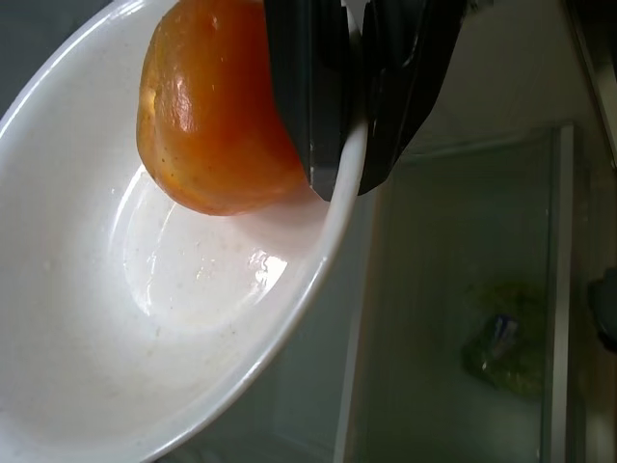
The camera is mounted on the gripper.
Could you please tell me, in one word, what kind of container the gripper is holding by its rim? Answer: Bowl
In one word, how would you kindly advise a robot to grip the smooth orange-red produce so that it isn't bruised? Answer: Gently
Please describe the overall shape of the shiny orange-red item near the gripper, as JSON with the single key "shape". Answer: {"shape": "round"}
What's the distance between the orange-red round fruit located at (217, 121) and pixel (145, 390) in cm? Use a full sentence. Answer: The actual distance between the orange-red round fruit located at (217, 121) and pixel (145, 390) is close to 9.5 cm.
